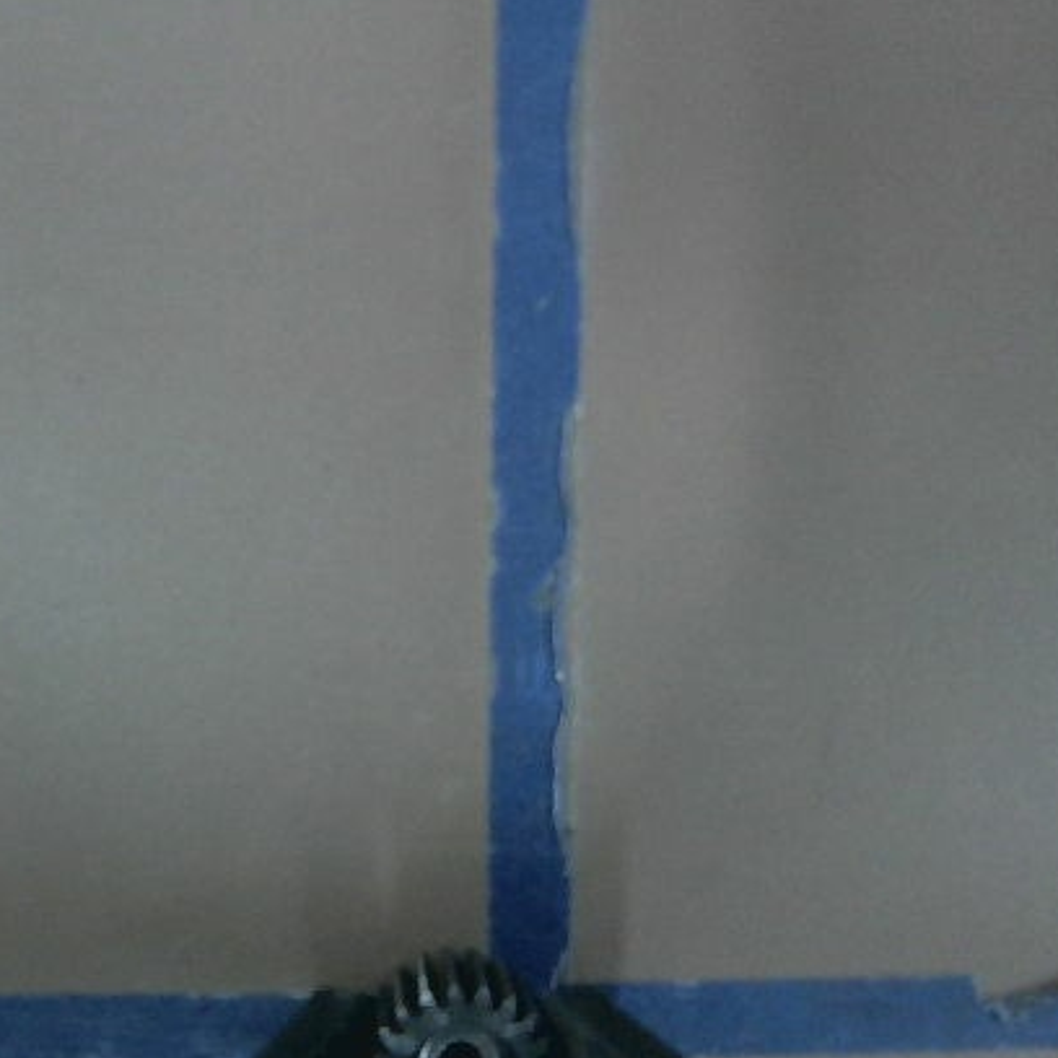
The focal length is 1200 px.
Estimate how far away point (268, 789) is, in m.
0.144
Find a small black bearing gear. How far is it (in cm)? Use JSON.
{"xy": [462, 1030], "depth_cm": 13.9}
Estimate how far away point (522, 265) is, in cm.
13.6
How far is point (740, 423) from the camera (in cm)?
13.9
